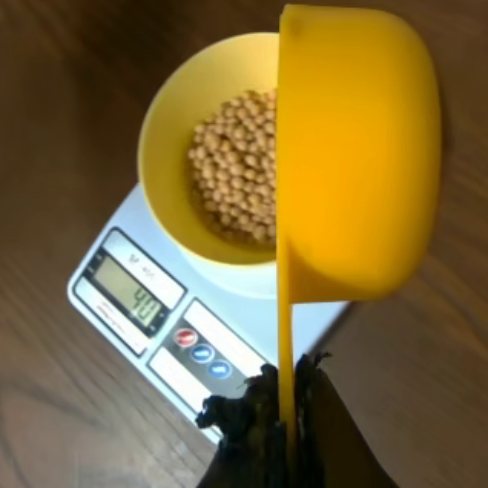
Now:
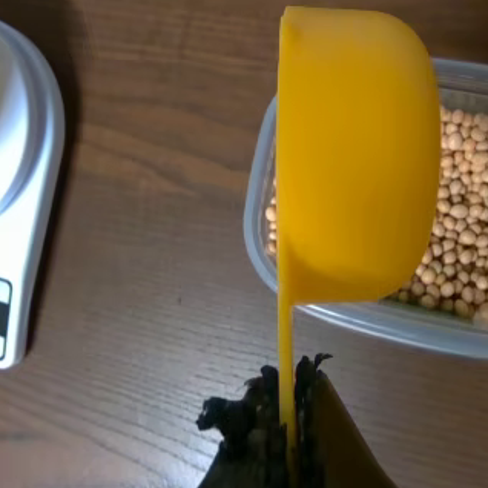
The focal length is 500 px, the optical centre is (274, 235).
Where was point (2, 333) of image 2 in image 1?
hidden
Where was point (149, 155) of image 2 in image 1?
[471, 305]
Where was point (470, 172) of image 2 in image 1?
out of view
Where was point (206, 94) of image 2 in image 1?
out of view
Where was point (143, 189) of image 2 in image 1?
[449, 336]
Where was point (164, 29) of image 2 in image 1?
out of view
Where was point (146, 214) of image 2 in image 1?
[442, 362]
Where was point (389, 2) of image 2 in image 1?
out of view
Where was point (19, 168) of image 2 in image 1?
hidden
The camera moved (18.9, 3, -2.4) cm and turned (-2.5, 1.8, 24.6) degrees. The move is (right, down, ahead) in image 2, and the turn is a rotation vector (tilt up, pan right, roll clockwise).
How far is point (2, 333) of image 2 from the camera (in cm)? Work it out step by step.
Same point in image 1: hidden, so can't triangulate
Depth by eye ≈ 32.0 cm
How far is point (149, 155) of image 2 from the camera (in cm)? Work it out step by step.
Same point in image 1: (471, 305)
Lens distortion: small
Without the rotation = (471, 305) rotated by (2.5, -1.8, -24.6) degrees = (460, 199)
Shift in x = 460 - 149 = 311 px
Pixels from centre = 460 - 274 = 186 px
Depth = (focal length · move right - pixels from centre · move ahead) / shift = (500 · 18.9 - 186 · (-2.4)) / 311 = (9450 - (-446.4)) / 311 = 9896.4 / 311 = 31.8 cm
